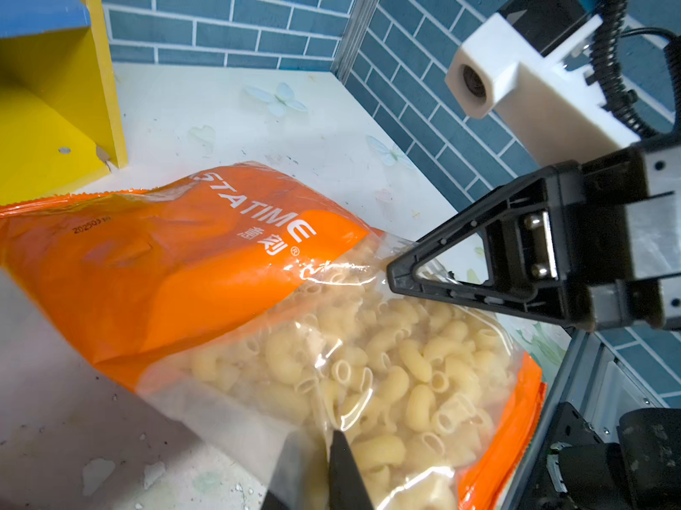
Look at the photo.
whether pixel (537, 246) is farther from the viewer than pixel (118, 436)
no
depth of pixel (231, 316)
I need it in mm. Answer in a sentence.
The range from the camera to pixel (231, 316) is 114 millimeters.
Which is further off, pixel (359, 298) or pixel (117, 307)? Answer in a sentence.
In this photo, of pixel (359, 298) and pixel (117, 307), the more distant one is pixel (359, 298).
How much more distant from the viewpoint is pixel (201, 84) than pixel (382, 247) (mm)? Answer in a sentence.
With pixel (382, 247) set to zero depth, pixel (201, 84) sits at 294 millimeters.
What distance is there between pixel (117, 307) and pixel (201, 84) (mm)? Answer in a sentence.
From pixel (117, 307) to pixel (201, 84) it is 472 millimeters.
